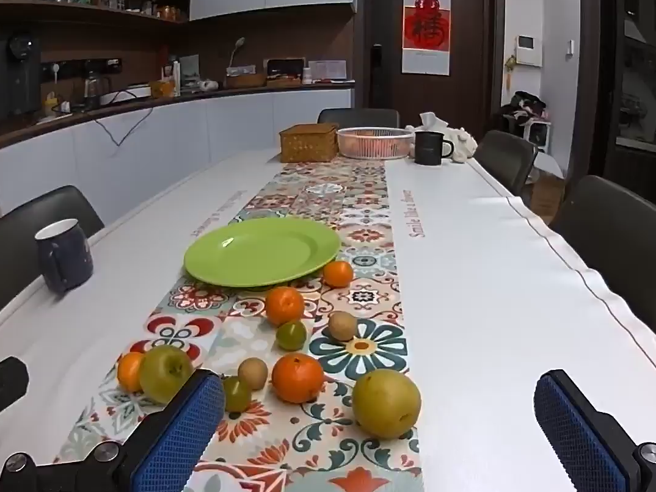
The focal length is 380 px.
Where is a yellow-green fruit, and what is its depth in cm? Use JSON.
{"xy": [386, 400], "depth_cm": 23.8}
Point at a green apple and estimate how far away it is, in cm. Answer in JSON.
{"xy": [165, 367], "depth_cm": 25.1}
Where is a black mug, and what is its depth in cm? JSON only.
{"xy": [63, 248], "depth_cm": 38.6}
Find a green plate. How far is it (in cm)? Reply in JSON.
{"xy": [267, 251], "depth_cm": 52.1}
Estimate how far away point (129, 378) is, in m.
0.256
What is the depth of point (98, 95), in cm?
130.7
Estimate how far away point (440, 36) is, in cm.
224.6
